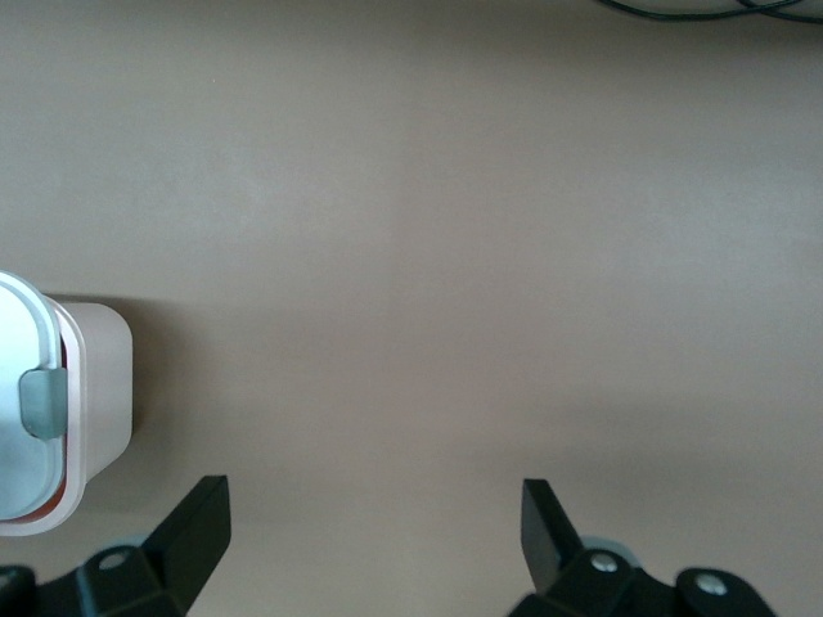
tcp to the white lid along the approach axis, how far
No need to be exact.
About 26cm, forward only.
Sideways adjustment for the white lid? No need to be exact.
About 32cm to the left, I think.
